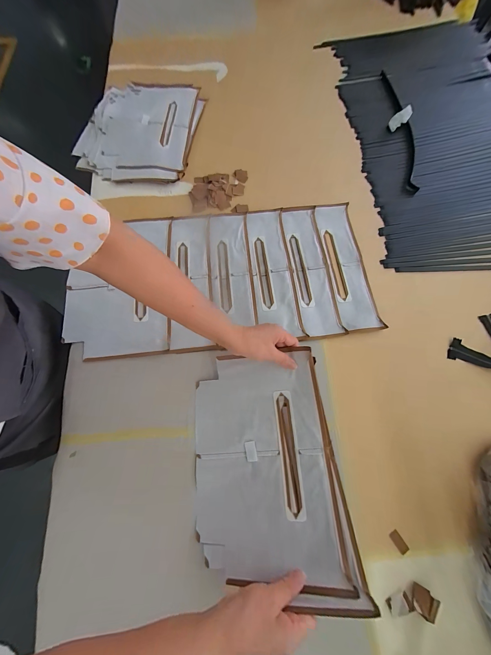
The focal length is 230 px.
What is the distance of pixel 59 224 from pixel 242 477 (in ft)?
1.462

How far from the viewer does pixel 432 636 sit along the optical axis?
1.125 ft

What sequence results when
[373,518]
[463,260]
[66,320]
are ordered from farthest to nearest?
1. [463,260]
2. [66,320]
3. [373,518]

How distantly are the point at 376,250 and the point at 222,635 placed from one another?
2.310ft

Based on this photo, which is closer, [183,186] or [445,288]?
[445,288]

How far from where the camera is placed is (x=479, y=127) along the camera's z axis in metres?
0.648

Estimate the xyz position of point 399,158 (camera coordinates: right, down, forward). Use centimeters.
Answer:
(42.9, -47.1, 64.3)

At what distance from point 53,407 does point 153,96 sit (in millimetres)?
897

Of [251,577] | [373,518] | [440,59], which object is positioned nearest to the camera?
[251,577]

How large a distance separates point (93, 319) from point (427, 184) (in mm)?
894

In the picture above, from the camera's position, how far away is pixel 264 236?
1.874 feet

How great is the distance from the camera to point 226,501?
401 mm

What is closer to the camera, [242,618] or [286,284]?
[242,618]

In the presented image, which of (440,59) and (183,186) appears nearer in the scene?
(183,186)

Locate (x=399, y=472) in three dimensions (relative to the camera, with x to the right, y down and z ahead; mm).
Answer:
(292, 275, 438)

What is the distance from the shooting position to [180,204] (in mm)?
613

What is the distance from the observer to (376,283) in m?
0.537

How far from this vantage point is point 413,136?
66.4 cm

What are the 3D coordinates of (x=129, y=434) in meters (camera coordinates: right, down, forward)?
(-0.224, 0.206, 0.446)

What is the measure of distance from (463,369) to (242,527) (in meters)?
0.514

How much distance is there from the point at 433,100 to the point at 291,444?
104.4 cm

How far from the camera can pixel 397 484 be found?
430 mm

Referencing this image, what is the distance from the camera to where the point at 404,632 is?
0.350m
